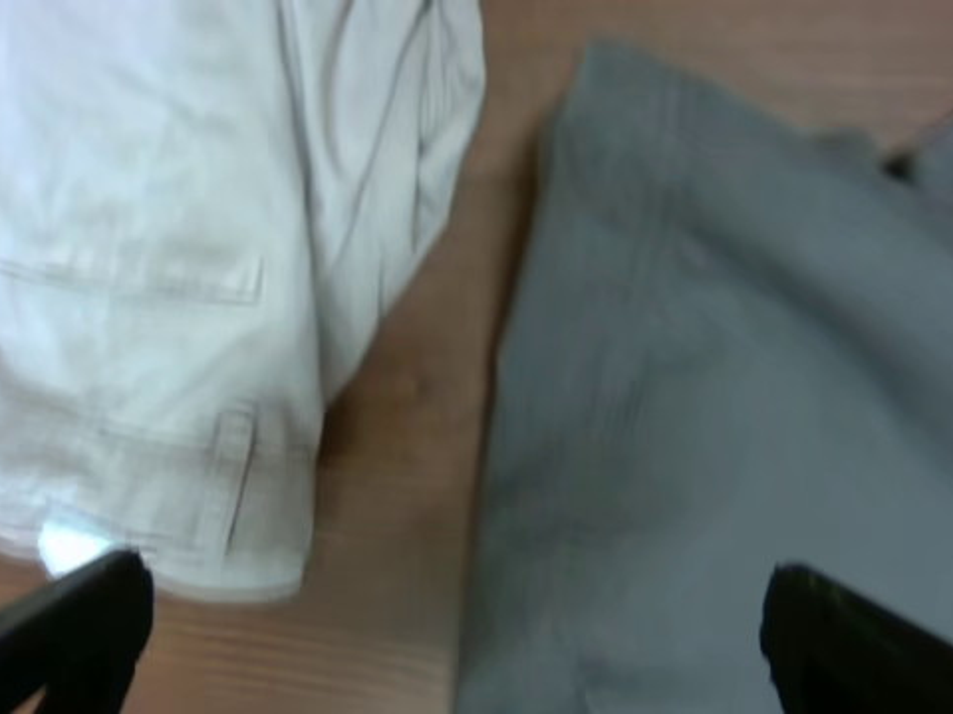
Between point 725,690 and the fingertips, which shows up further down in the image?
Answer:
Point 725,690 is further down in the image.
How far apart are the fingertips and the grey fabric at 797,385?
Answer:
Measured from the fingertips, the grey fabric at 797,385 is 21.9 cm away.
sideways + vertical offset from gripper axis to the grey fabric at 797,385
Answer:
The sideways and vertical offset from the gripper's axis to the grey fabric at 797,385 is 13.8 cm right and 5.3 cm down.
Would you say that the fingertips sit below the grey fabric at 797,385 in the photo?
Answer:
Yes.
